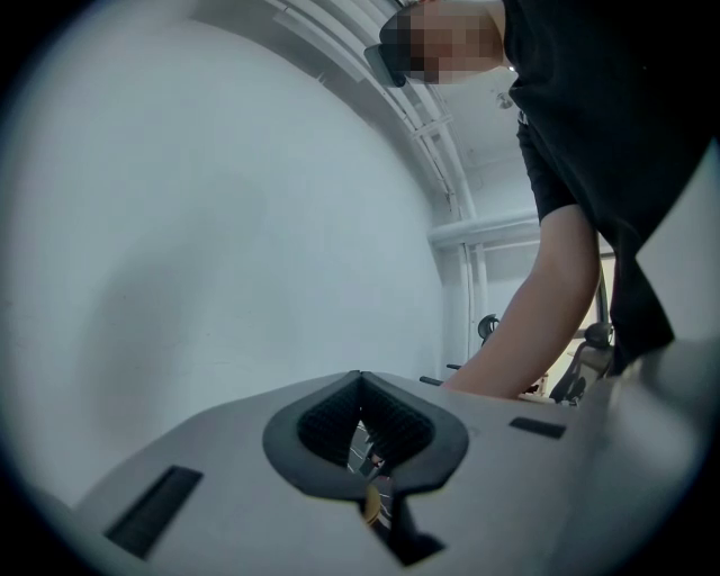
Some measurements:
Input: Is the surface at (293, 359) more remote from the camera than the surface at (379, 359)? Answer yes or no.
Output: No
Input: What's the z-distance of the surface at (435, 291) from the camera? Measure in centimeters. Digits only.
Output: 186.4
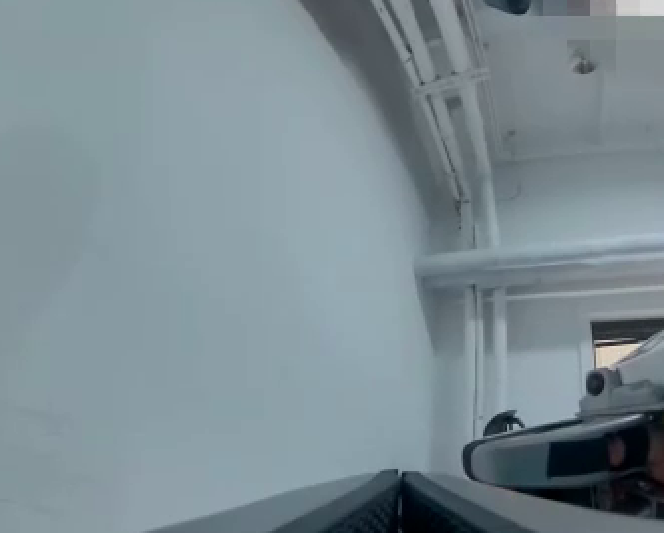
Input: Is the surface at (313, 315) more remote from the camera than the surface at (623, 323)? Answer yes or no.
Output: No
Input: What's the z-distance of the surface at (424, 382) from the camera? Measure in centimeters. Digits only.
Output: 184.2
